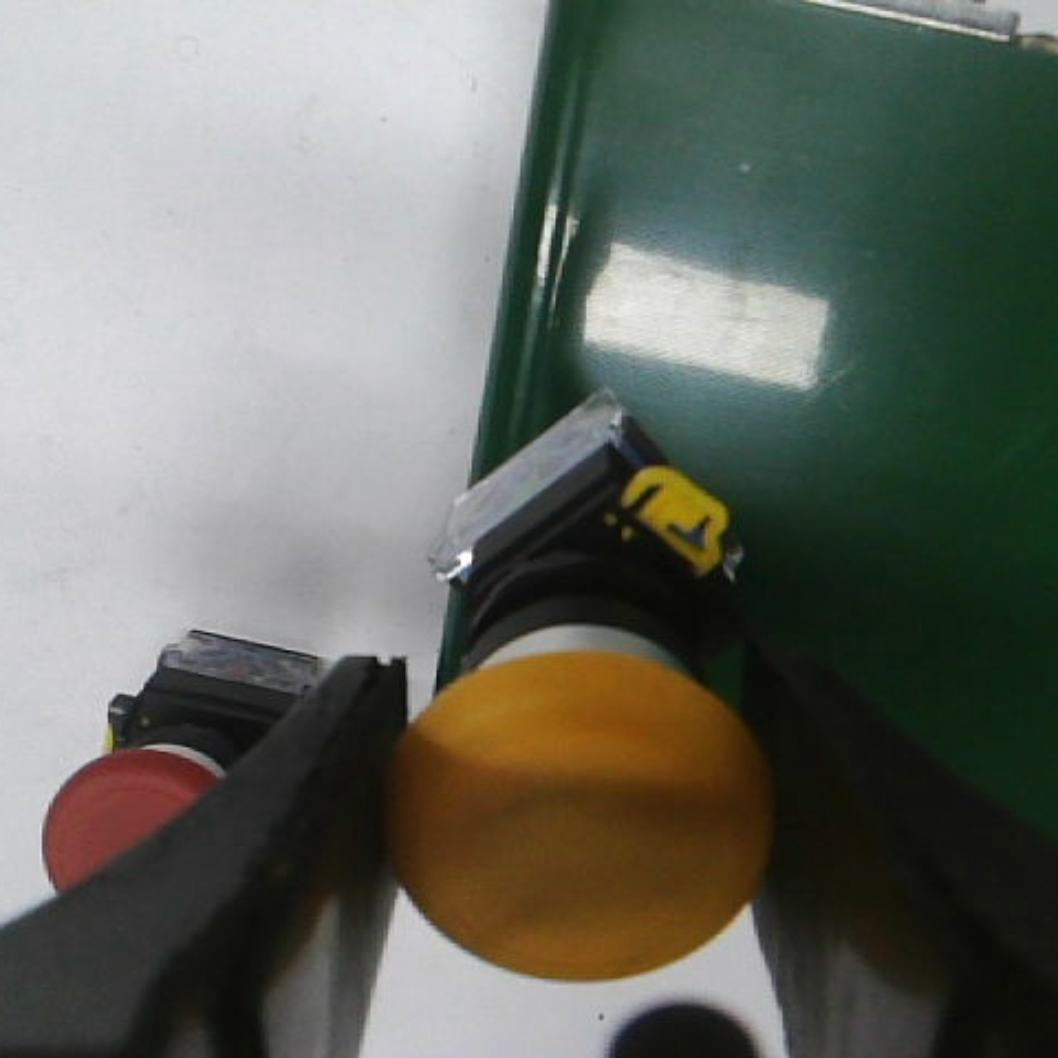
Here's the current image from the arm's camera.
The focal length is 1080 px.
Measured in 3D, the distance from the red button seen at x=120, y=799 to the yellow button seen at x=580, y=825 is 13.4 cm.
The yellow button seen at x=580, y=825 is approximately 3.9 cm in width.
Along the camera's viewing axis, the yellow button seen at x=580, y=825 is 10.4 cm out.
The red button seen at x=120, y=799 lies at roughly 20.5 cm from the camera.
